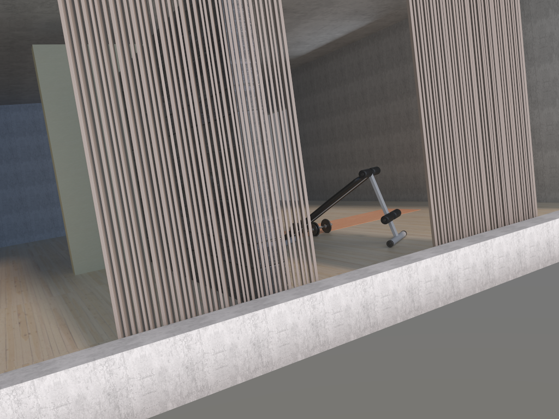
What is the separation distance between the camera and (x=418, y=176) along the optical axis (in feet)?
24.7

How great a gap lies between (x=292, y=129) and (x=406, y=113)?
17.7 feet

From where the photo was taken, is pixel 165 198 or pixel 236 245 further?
pixel 236 245

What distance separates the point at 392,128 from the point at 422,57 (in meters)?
4.88

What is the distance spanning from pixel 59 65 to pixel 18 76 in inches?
109

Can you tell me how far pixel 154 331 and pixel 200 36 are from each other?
1.41 metres

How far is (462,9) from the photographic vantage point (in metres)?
3.24

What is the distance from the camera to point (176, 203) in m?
2.30

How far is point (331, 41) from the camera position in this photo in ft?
26.4

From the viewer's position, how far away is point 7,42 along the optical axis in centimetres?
572

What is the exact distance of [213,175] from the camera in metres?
2.39

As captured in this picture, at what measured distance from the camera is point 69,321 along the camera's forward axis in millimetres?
3543

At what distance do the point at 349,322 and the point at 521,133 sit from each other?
82.7 inches

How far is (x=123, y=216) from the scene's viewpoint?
220cm

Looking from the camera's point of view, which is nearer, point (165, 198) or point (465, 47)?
point (165, 198)

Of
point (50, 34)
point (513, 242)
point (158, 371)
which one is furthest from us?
point (50, 34)

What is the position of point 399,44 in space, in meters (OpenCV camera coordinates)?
(1.85, -2.53, 7.42)

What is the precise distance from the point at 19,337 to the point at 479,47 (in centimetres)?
372

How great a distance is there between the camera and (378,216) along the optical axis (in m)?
6.58

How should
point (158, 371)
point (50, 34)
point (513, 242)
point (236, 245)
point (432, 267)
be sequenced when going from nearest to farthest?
point (158, 371)
point (236, 245)
point (432, 267)
point (513, 242)
point (50, 34)

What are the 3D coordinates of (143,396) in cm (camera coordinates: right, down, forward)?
(-57, 79, 204)

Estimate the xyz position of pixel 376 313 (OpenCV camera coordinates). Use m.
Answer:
(0.53, 0.57, 2.65)

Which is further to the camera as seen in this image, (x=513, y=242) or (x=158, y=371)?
(x=513, y=242)
